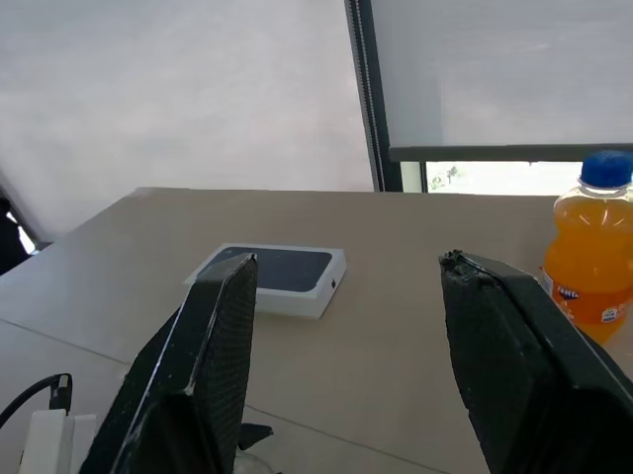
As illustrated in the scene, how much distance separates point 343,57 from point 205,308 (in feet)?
2.43

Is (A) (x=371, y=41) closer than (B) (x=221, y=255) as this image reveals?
No

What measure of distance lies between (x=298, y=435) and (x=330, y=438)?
0.03 metres

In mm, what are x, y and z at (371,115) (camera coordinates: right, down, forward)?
(113, -228, 732)

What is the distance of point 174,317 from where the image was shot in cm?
7.2

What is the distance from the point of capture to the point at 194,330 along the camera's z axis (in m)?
0.07

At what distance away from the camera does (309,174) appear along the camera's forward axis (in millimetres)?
881

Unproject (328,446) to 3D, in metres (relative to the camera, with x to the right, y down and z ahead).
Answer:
(0.013, 0.158, 0.291)

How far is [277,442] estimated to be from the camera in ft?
0.99

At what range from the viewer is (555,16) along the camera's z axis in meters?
0.54

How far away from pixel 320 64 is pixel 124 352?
0.60 meters

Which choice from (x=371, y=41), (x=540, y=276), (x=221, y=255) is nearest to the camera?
(x=540, y=276)

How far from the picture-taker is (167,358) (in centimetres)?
6.1

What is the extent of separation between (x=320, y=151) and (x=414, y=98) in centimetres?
22.4

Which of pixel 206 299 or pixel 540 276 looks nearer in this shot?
pixel 206 299

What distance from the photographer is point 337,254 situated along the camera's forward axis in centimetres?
44.9

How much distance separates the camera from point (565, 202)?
276mm
